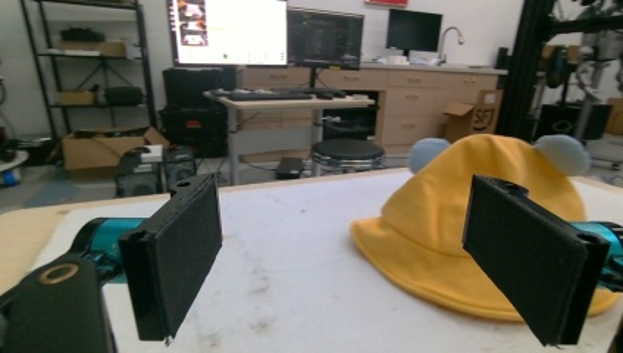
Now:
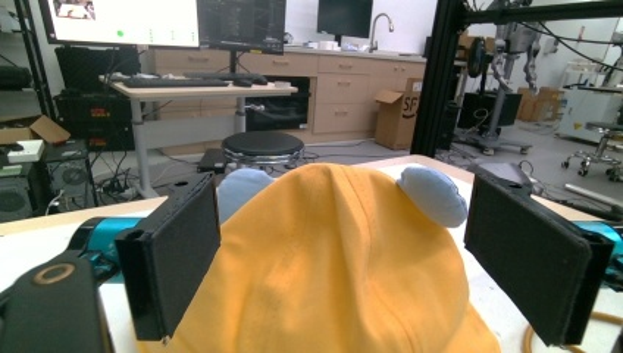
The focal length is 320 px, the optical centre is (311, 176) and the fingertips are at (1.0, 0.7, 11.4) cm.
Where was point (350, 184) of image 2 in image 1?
[505, 146]
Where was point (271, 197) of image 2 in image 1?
[450, 156]
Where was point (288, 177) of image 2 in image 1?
[461, 142]
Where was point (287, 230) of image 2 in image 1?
[461, 177]
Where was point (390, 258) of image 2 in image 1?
[532, 194]
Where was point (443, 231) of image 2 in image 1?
[566, 181]
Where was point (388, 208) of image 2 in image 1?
[528, 163]
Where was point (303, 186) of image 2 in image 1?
[472, 148]
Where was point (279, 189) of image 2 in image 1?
[455, 150]
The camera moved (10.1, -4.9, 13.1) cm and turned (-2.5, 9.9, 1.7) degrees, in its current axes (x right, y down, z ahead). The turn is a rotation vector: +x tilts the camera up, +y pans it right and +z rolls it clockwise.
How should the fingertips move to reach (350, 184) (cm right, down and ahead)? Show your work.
Same point in image 1: (505, 146)
Lens distortion: small
Corrected for the turn = (505, 146) rotated by (2.5, -9.9, -1.7) degrees = (436, 130)
Disparity in x = 436 - 350 = 86 px
Pixels from centre = 436 - 311 = 125 px
Depth = (focal length * move right - pixels from centre * move ahead) / disparity = (320 * 10.1 - 125 * 13.1) / 86 = (3232 - 1637.5) / 86 = 1594.5 / 86 = 18.5 cm
Right of the camera = (x - centre x) * depth / focal length = (350 - 311) * 18.5 / 320 = 2.3 cm
Down from the camera = (y - centre y) * depth / focal length = (184 - 176) * 18.5 / 320 = 0.5 cm
Offset = (right, down, depth) - fingertips = (2.3, 0.5, 18.5) - (1.0, 0.7, 11.4) = (1.3, -0.2, 7.1) cm
Between the fingers? no
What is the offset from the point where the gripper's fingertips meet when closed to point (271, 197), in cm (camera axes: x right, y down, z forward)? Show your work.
Same point in image 1: (450, 156)
Lens distortion: small
Corrected for the turn = (450, 156) rotated by (2.5, -9.9, -1.7) degrees = (388, 140)
Disparity in x = 388 - 271 = 117 px
Pixels from centre = 388 - 311 = 77 px
Depth = (focal length * move right - pixels from centre * move ahead) / disparity = (320 * 10.1 - 77 * 13.1) / 117 = (3232 - 1008.7) / 117 = 2223.3 / 117 = 19.0 cm
Right of the camera = (x - centre x) * depth / focal length = (271 - 311) * 19.0 / 320 = -2.4 cm
Down from the camera = (y - centre y) * depth / focal length = (197 - 176) * 19.0 / 320 = 1.2 cm
Offset = (right, down, depth) - fingertips = (-2.4, 1.2, 19.0) - (1.0, 0.7, 11.4) = (-3.4, 0.5, 7.6) cm
Between the fingers? no
